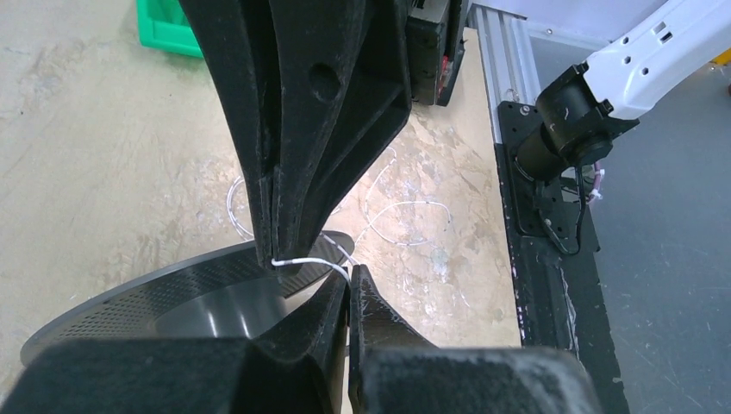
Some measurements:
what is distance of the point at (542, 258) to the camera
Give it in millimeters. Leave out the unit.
438
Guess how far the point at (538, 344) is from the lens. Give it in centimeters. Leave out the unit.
39.6
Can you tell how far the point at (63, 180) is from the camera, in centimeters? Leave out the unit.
35.4
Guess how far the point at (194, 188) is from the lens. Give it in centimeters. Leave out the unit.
38.1
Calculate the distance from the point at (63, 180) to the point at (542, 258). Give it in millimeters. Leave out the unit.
515
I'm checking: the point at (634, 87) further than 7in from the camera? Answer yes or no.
yes
